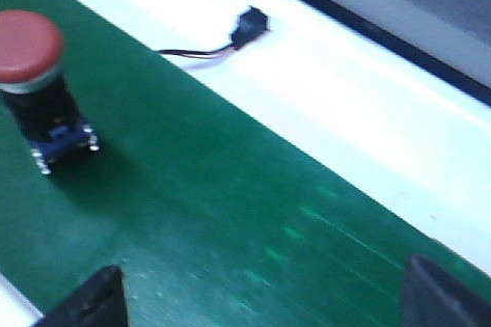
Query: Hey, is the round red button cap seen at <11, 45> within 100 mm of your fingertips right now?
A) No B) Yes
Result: A) No
